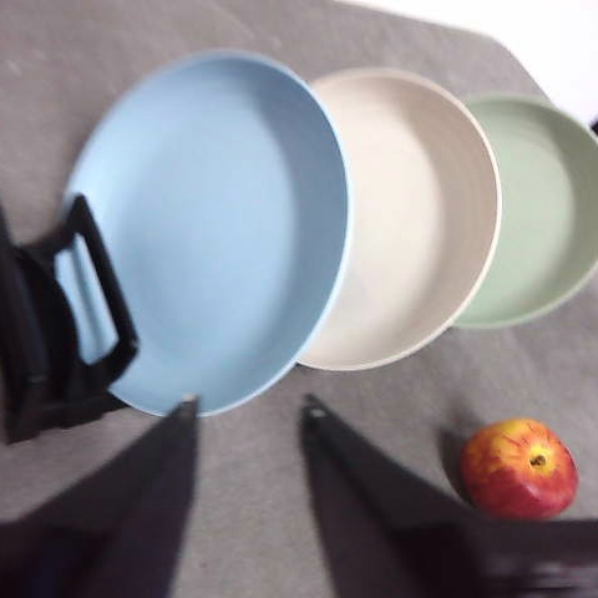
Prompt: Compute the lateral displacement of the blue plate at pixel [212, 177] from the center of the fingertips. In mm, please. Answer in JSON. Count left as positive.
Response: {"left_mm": 23}

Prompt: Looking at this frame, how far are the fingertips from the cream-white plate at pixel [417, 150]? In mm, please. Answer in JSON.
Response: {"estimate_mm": 297}

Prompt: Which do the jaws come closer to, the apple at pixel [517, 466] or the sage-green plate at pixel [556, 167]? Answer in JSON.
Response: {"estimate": "apple"}

